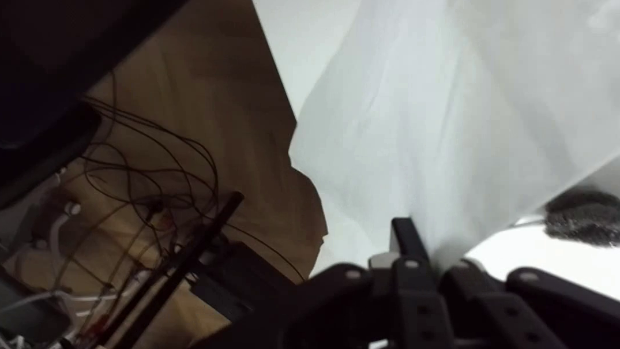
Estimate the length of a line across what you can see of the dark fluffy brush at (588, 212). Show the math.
True size ≈ 6.9 cm
Edge pixels: (583, 242), (592, 190)
Apparent size = sqrt((592 - 583)^2 + (242 - 190)^2) = 53 px
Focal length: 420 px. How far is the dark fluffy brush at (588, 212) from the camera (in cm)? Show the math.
Depth = focal length * true size / apparent size = 420 * 6.9 / 53 = 54.7 cm
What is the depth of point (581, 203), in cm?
52.8
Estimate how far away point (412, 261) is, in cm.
12.9
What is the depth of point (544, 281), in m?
0.118
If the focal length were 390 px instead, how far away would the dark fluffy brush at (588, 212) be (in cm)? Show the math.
Depth = focal length * true size / apparent size = 390 * 6.9 / 53 = 50.8 cm
